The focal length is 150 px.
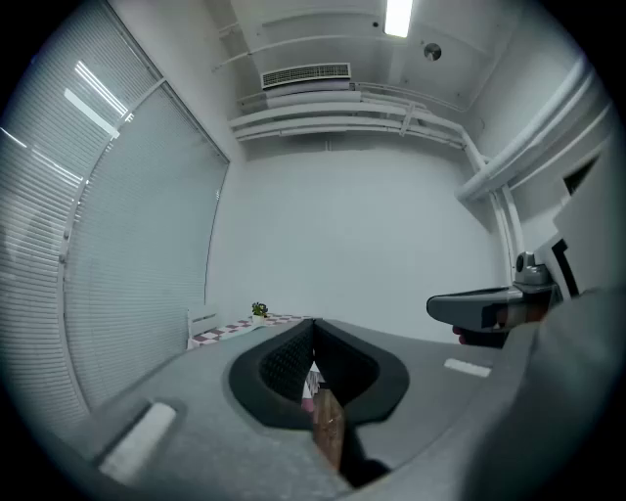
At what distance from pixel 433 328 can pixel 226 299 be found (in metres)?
2.092

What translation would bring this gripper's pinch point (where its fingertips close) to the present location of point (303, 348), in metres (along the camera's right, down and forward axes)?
(-0.014, 0.011, -0.025)

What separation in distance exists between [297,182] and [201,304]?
5.088 ft

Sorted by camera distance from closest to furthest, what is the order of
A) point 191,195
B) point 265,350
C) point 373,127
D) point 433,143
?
point 265,350, point 191,195, point 373,127, point 433,143

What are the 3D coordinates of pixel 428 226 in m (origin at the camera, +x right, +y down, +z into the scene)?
(1.197, -0.243, 1.289)

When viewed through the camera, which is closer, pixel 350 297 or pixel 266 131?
pixel 350 297

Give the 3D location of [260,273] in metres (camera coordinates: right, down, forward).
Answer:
(-0.512, 0.231, 1.400)

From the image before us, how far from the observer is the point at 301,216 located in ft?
4.814

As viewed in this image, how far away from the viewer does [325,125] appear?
1.328 meters

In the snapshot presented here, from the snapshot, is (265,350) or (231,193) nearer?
(265,350)

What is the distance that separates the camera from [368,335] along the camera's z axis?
7.7 cm

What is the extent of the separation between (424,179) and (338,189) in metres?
1.046

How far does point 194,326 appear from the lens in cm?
89.1

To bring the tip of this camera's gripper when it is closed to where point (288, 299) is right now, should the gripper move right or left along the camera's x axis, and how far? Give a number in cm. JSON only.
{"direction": "left", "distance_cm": 23.6}

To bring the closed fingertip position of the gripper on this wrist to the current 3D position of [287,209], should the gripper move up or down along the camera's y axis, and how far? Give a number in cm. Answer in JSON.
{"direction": "up", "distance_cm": 47.4}

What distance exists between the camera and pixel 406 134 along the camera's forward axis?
1.556m

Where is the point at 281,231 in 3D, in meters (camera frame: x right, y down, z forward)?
(-0.318, -0.188, 1.462)

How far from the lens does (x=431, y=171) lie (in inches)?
55.25

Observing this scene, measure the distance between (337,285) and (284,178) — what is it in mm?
1306

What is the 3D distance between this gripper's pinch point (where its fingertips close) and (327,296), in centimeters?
123.4

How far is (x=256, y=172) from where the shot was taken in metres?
1.668

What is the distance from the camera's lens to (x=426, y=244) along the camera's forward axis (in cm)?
125.9

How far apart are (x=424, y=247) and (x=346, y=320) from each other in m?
1.029

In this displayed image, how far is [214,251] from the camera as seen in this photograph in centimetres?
125.6

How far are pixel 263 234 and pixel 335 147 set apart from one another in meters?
1.372

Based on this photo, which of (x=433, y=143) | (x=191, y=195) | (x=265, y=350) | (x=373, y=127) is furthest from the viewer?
(x=433, y=143)
